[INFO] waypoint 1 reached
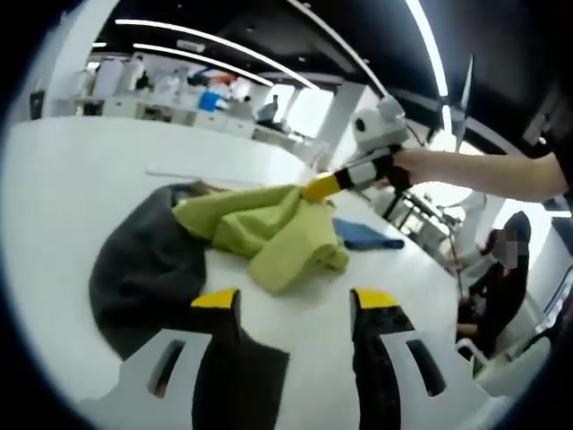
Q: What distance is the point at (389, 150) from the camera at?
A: 0.226 metres.
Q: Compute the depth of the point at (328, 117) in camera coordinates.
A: 4.071 metres.
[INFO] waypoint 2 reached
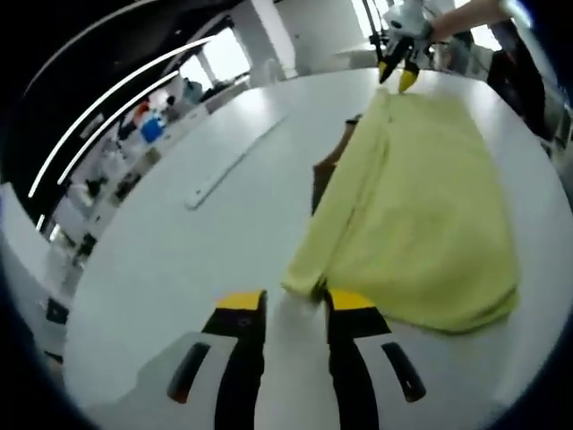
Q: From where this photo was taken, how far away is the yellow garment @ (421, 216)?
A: 0.128 metres.
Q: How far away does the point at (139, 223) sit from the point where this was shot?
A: 0.322 metres.
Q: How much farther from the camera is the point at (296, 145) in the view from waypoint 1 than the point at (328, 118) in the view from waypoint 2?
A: 2.310 metres.
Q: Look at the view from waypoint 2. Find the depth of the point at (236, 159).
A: 0.311 metres.
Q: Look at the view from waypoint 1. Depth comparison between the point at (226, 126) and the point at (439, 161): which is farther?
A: The point at (226, 126).
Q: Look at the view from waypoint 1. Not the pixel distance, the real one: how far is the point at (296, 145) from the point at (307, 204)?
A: 2.554 metres.
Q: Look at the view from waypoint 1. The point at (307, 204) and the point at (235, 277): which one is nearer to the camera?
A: The point at (235, 277).
